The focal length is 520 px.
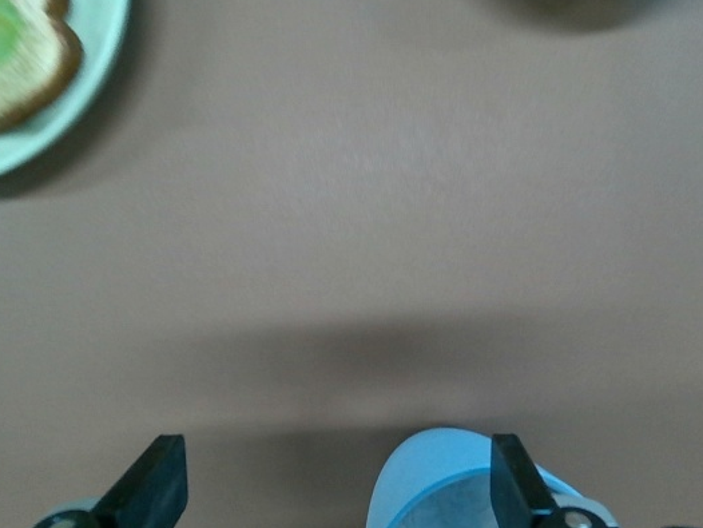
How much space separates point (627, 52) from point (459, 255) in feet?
0.41

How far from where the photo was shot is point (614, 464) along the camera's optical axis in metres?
0.24

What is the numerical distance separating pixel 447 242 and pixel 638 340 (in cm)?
10.2

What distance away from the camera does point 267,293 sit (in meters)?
0.25

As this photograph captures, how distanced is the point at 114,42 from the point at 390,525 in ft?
0.75

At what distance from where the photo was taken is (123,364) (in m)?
0.26

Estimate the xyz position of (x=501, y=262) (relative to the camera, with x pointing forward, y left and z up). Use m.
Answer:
(0.245, -0.072, 0.001)

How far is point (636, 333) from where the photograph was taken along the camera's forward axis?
241 millimetres

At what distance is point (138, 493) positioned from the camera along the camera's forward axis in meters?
0.12

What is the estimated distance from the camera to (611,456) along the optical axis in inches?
9.62

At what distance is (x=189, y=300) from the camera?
0.843 feet

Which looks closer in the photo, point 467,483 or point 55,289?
point 467,483

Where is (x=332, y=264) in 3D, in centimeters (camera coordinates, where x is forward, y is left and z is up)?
(25.1, 0.9, 0.0)

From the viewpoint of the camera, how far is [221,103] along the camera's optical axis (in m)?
0.25

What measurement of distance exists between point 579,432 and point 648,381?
0.04 meters

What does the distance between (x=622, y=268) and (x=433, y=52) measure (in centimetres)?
13.6

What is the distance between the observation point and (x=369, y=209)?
249mm

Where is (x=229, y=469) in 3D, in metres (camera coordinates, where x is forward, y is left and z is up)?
(0.259, 0.060, -0.101)

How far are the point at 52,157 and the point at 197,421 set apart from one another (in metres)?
0.15

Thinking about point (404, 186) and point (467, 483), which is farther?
point (404, 186)
